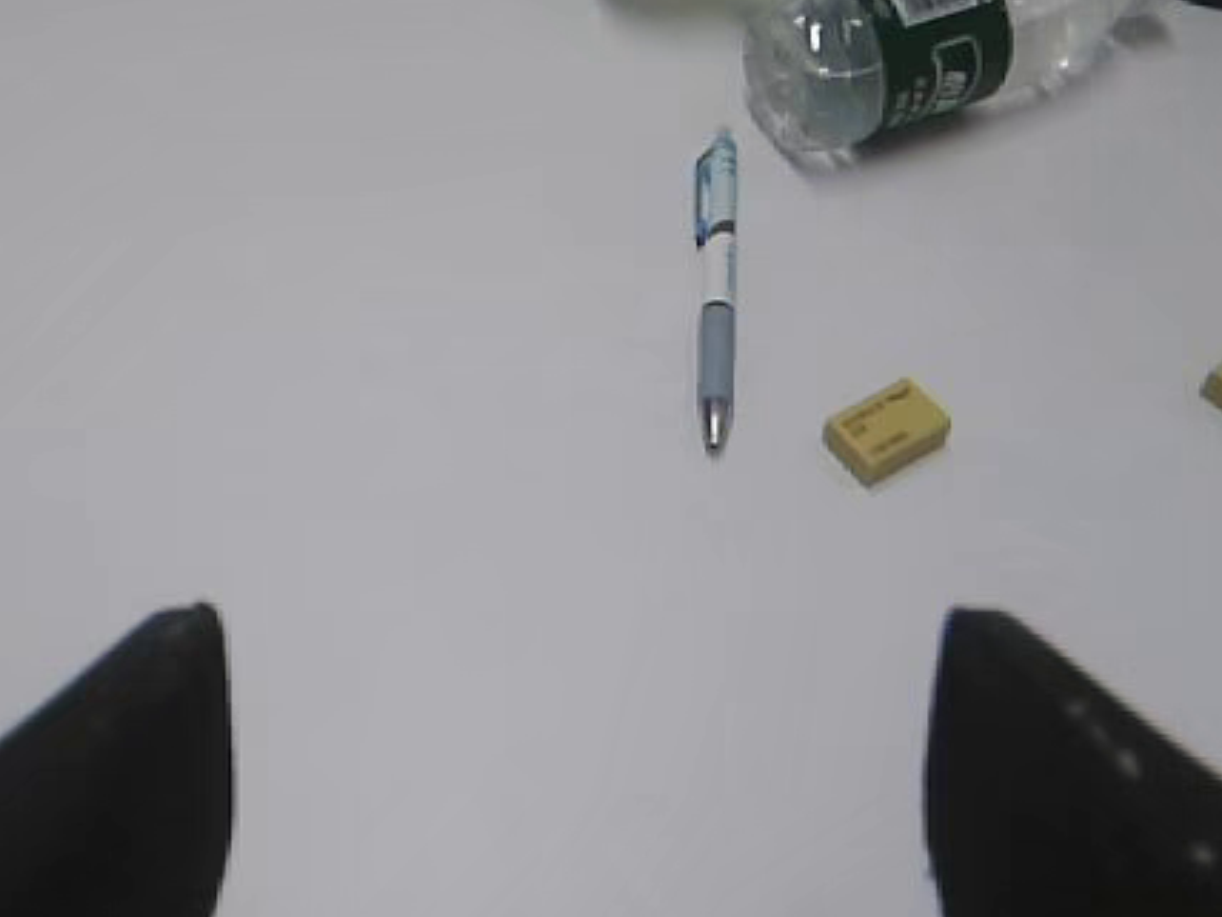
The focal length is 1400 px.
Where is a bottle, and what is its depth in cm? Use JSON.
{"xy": [889, 47], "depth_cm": 48.6}
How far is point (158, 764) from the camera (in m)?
0.101
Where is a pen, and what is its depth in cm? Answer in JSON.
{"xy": [718, 169], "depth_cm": 50.6}
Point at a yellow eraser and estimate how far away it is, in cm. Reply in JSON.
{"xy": [895, 427], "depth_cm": 42.0}
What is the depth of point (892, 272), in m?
0.480
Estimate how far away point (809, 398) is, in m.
0.442
